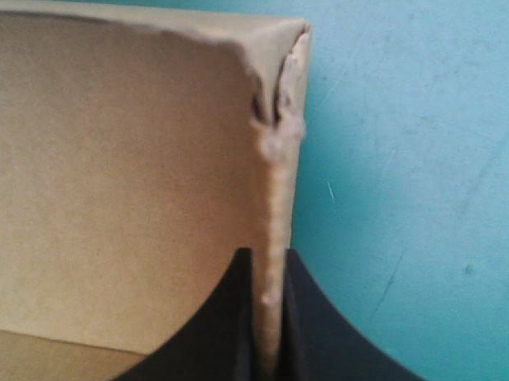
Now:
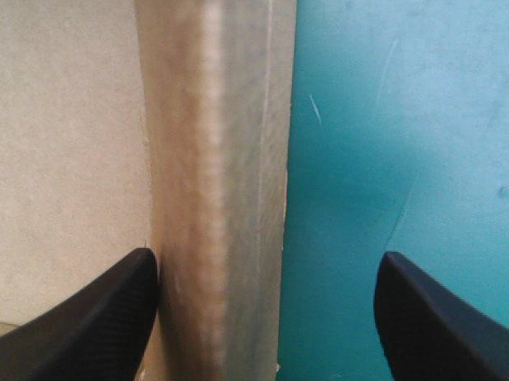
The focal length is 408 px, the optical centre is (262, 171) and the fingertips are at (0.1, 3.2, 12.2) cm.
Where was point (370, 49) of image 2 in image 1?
[374, 153]
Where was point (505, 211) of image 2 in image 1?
[470, 285]
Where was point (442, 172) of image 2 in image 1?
[424, 249]
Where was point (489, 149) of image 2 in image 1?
[459, 235]
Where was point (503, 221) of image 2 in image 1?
[468, 291]
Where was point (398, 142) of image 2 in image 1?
[392, 223]
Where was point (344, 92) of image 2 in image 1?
[353, 182]
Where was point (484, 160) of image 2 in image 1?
[455, 243]
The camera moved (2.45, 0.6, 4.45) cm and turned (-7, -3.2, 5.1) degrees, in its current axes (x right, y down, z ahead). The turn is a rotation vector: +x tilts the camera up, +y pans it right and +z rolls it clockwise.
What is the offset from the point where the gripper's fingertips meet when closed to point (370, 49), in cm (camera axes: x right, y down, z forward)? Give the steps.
Same point in image 1: (374, 153)
Lens distortion: small
Corrected for the turn = (374, 153) rotated by (7, 3.2, -5.1) degrees = (396, 91)
Parallax in y = 91 - 49 = 42 px
Pixels from centre = 91 - 171 = -80 px
Depth = (focal length · move down - pixels from centre · move ahead) / parallax = (408 · 0.6 - (-80) · 4.45) / 42 = (244.8 - (-356)) / 42 = 600.8 / 42 = 14.3 cm
Right of the camera = (x - centre x) · depth / focal length = (370 - 262) · 14.3 / 408 = 3.8 cm
Down from the camera = (y - centre y) · depth / focal length = (49 - 171) · 14.3 / 408 = -4.3 cm
From the fingertips = (right, down, depth) - fingertips = (3.8, -4.3, 14.3) - (0.1, 3.2, 12.2) = (3.7, -7.5, 2.1) cm
Between the fingers? no
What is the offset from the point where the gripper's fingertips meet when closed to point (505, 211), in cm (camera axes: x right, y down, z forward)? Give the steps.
Same point in image 1: (470, 285)
Lens distortion: small
Corrected for the turn = (470, 285) rotated by (7, 3.2, -5.1) degrees = (501, 216)
Parallax in y = 216 - 211 = 5 px, too small to triangulate
Depth ≈ 15.2 cm
Right of the camera ≈ 8.9 cm
Down from the camera ≈ 1.5 cm
From the fingertips = (right, down, depth) - fingertips = (8.9, 1.5, 15.2) - (0.1, 3.2, 12.2) = (8.8, -1.7, 3.0) cm
Between the fingers? no
